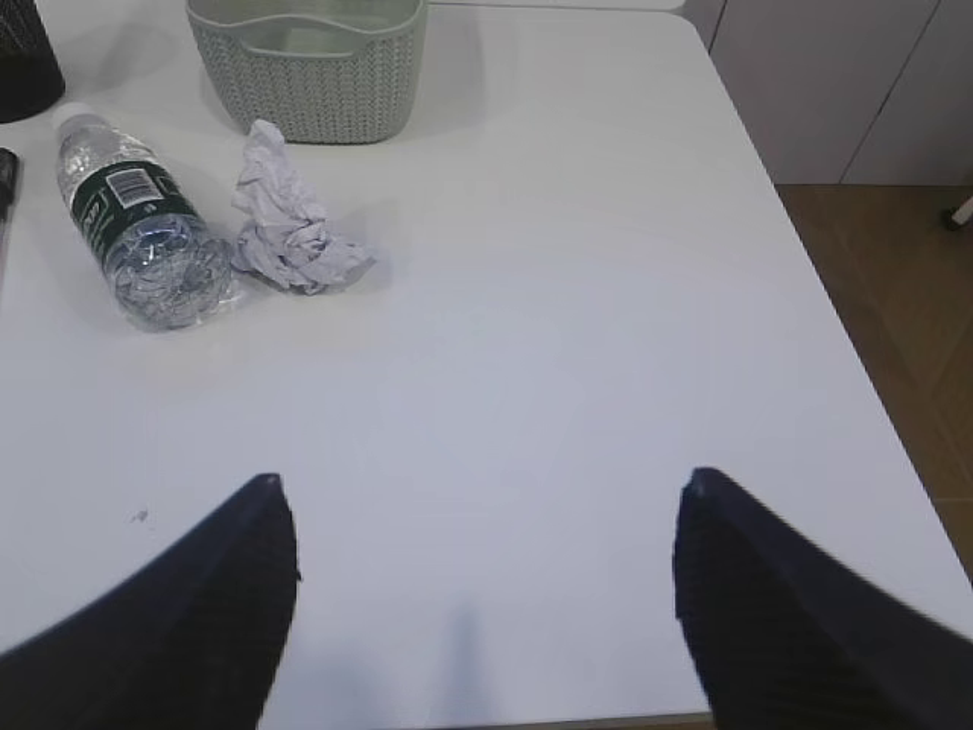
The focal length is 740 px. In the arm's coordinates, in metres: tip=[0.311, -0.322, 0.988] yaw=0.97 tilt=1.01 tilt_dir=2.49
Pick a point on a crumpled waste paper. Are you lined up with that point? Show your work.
Crumpled waste paper: pixel (291, 218)
Spot straight below the gripper: (431, 699)
Offset right in the picture ≈ -0.082 m
Offset up in the picture ≈ 0.230 m
Picture right, in the arm's axes = (cos(yaw), sin(yaw)) = (cos(0.97), sin(0.97)) = (0.565, 0.825)
Picture up, in the arm's axes = (-sin(yaw), cos(yaw)) = (-0.825, 0.565)
Move = offset right × picture right + offset up × picture up = -0.082 × (0.565, 0.825) + 0.230 × (-0.825, 0.565) = (-0.236, 0.062) m
Target = tip + move = (0.311, -0.322) + (-0.236, 0.062) = (0.075, -0.260) m
Distance to move = √((-0.236)² + 0.062²) = 0.244 m
Lined up (within 0.02 m)? 0.244 ≥ 0.02, so no
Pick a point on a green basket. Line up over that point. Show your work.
Green basket: pixel (307, 64)
Spot straight below the gripper: (431, 699)
Offset right in the picture ≈ -0.087 m
Offset up in the picture ≈ 0.356 m
Picture right, in the arm's axes = (cos(yaw), sin(yaw)) = (cos(0.97), sin(0.97)) = (0.565, 0.825)
Picture up, in the arm's axes = (-sin(yaw), cos(yaw)) = (-0.825, 0.565)
Move = offset right × picture right + offset up × picture up = -0.087 × (0.565, 0.825) + 0.356 × (-0.825, 0.565) = (-0.343, 0.129) m
Target = tip + move = (0.311, -0.322) + (-0.343, 0.129) = (-0.032, -0.193) m
Distance to move = √((-0.343)² + 0.129²) = 0.366 m
Lined up before the move (within 0.02 m)? 0.366 ≥ 0.02, so no
